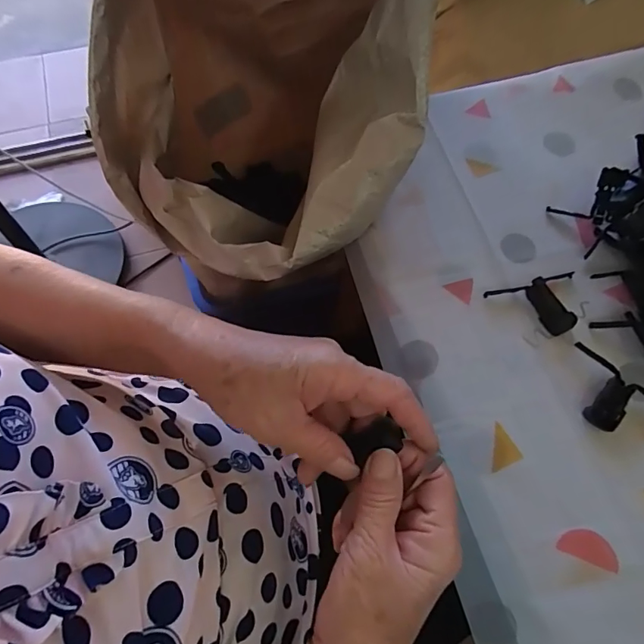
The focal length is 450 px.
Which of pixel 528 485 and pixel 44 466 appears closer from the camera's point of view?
pixel 44 466

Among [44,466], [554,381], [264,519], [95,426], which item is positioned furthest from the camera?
[554,381]

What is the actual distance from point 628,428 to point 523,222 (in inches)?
7.59

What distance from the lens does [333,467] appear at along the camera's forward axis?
0.844 feet

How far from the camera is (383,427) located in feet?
0.880

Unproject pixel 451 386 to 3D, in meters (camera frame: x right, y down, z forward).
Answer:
(0.101, 0.051, 0.356)

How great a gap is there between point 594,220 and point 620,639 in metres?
0.321

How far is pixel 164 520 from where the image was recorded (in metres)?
0.240

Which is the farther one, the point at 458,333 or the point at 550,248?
the point at 550,248

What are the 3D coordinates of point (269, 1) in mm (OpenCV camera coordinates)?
(-54, -327, 456)

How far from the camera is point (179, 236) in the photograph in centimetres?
45.0

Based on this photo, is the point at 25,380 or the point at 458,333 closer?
the point at 25,380

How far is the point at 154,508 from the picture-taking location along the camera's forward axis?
0.237 meters

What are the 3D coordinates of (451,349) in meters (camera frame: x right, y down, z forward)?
(0.104, 0.022, 0.367)

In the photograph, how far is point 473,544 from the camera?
31.5cm

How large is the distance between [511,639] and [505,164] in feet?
1.309

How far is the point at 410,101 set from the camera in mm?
353

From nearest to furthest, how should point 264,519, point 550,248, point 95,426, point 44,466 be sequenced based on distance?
point 44,466 → point 95,426 → point 264,519 → point 550,248

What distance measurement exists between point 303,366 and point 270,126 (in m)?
0.599

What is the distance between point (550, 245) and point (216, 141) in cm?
55.7

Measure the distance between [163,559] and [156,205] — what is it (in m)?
0.324

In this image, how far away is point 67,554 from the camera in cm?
20.8

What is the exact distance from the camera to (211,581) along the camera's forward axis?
256 mm
